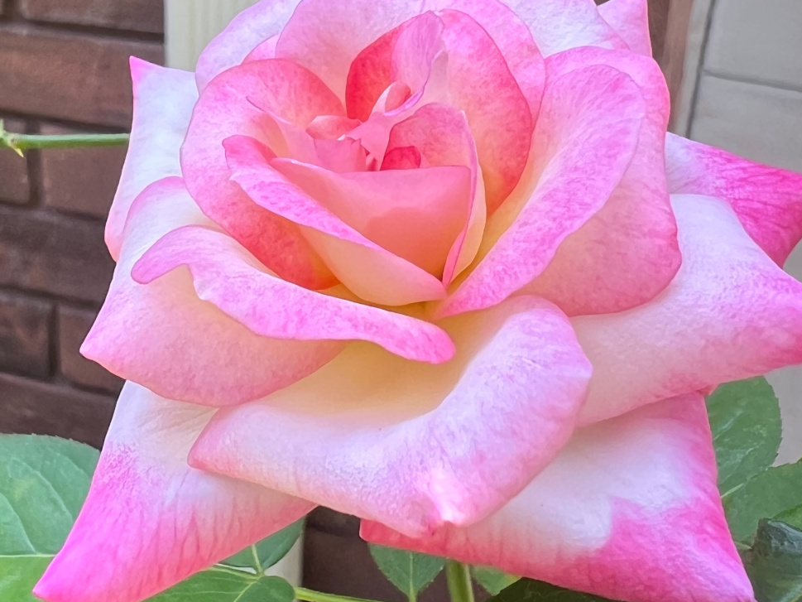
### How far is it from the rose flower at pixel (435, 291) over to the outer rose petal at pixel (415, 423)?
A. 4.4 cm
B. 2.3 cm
B. 2.3 cm

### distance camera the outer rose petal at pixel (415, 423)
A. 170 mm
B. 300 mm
A. 170 mm

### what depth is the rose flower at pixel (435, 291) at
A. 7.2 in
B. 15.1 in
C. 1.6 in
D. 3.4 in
A. 7.2 in

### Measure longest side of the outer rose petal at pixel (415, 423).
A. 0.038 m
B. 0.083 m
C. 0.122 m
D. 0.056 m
D. 0.056 m

